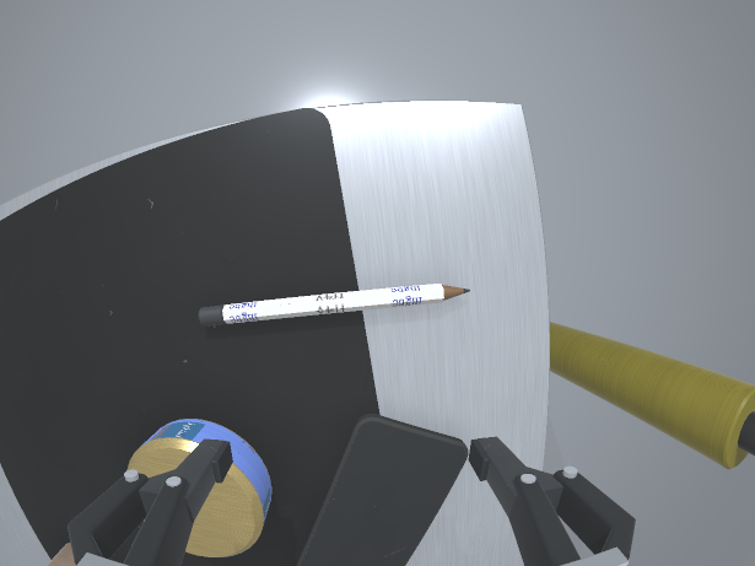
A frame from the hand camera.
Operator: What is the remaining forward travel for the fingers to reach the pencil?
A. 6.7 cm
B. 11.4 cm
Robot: A.
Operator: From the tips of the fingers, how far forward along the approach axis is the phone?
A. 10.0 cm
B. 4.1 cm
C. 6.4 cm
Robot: C.
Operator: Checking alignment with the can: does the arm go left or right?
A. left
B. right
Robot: A.
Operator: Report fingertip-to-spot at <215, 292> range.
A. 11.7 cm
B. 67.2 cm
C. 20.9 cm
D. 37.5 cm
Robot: A.
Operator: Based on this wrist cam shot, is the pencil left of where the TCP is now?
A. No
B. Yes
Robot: B.
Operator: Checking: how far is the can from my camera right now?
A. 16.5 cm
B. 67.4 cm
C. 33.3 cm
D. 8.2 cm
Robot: A.
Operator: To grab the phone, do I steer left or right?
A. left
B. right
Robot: B.
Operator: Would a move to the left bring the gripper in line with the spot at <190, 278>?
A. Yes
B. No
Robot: A.
